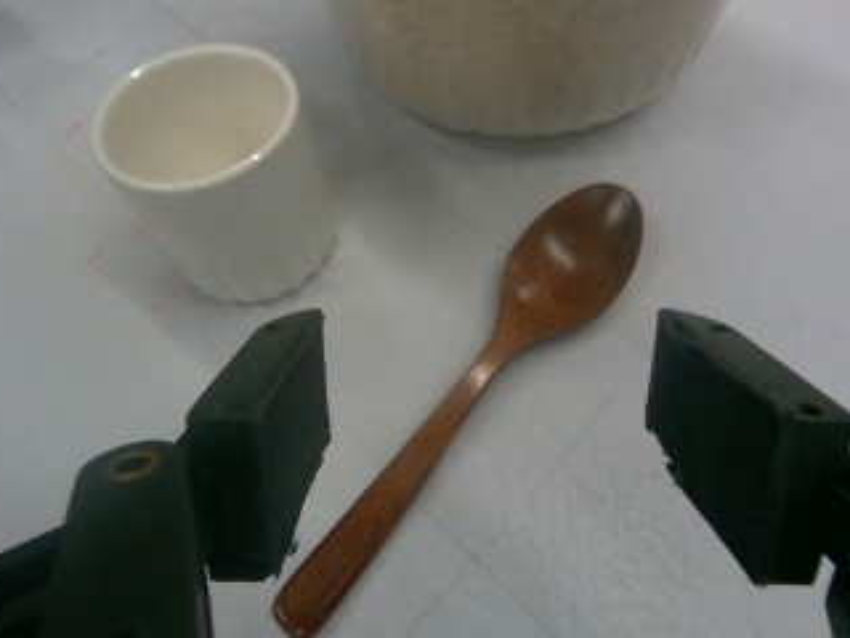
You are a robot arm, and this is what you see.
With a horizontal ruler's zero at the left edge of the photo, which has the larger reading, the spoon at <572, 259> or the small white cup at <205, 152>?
the spoon
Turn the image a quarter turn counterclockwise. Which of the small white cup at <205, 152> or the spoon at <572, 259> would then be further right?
the spoon
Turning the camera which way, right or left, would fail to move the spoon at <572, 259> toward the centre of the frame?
left
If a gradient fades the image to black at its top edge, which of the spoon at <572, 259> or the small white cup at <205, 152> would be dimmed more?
the small white cup
